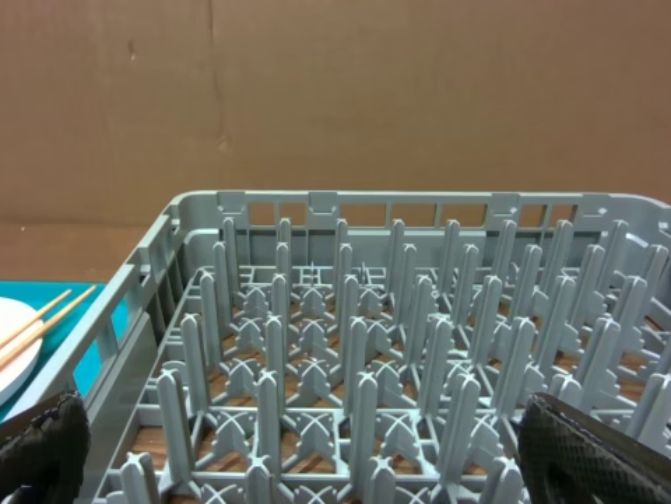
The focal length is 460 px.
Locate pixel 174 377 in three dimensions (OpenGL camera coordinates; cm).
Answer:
(-8.3, -6.4, -22.7)

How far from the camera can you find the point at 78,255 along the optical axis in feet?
1.77

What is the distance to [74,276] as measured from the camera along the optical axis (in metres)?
0.49

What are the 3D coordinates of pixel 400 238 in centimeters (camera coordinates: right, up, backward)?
(6.2, 1.3, -44.6)

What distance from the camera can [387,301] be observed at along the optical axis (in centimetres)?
45.7

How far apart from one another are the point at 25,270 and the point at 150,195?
18.0cm

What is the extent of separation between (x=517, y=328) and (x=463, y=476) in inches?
3.77

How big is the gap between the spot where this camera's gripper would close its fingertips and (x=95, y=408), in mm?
208

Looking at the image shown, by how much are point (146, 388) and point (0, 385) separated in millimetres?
100

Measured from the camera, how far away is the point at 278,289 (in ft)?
1.25

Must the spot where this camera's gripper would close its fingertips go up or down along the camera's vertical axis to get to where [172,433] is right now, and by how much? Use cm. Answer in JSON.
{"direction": "down", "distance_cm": 6.4}

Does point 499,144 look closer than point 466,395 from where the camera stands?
No

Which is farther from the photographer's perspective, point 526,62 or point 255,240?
point 526,62

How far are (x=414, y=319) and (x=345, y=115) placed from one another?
0.32m

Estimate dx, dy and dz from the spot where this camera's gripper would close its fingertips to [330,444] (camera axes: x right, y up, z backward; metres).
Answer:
(0.004, -0.087, -0.192)

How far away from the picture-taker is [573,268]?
19.58 inches

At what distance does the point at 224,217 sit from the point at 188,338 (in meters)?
0.21

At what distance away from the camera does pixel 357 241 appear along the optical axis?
18.86 inches

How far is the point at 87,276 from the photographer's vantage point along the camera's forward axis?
1.621 feet

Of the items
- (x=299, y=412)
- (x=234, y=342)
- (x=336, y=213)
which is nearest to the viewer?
(x=299, y=412)

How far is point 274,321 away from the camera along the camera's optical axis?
1.016 ft

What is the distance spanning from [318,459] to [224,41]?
1.526ft

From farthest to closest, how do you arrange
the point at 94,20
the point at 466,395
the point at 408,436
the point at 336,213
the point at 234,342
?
the point at 94,20, the point at 336,213, the point at 234,342, the point at 408,436, the point at 466,395

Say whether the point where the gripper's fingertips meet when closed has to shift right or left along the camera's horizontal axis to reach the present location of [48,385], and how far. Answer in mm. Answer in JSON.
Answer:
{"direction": "left", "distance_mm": 131}

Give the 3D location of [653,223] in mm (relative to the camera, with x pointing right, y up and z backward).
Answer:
(312, 28, -468)

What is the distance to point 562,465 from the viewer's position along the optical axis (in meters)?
0.08

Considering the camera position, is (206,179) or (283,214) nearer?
(283,214)
